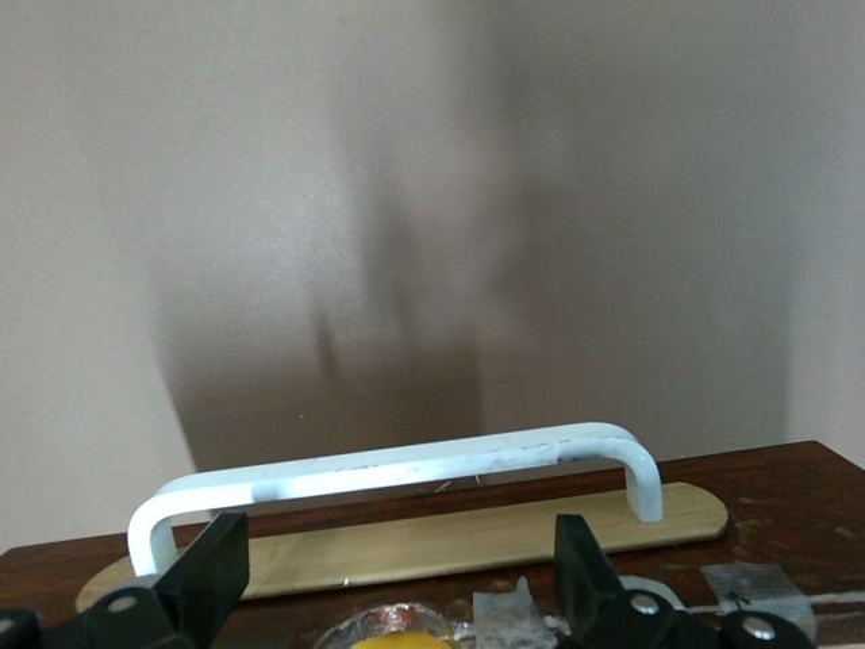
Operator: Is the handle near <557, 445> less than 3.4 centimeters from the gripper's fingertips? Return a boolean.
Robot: False
